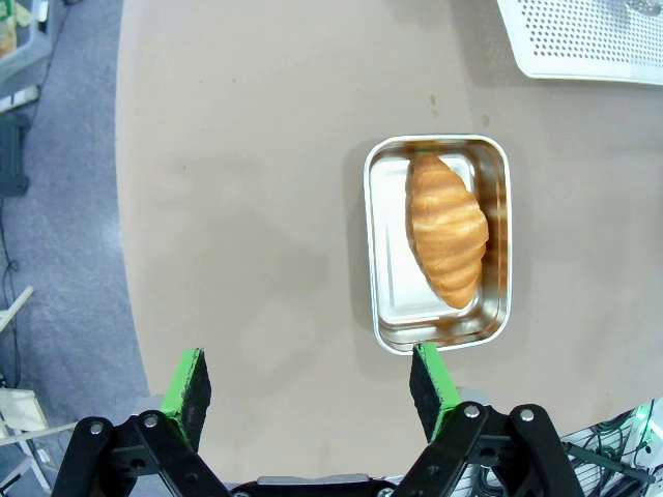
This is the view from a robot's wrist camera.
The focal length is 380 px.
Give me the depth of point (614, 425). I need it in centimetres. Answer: 55.7
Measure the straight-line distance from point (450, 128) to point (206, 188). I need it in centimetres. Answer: 24.1
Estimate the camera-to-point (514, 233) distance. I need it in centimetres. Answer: 35.5
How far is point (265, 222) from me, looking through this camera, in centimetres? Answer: 35.2
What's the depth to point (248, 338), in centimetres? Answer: 37.3
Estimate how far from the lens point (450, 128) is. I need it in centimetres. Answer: 33.6
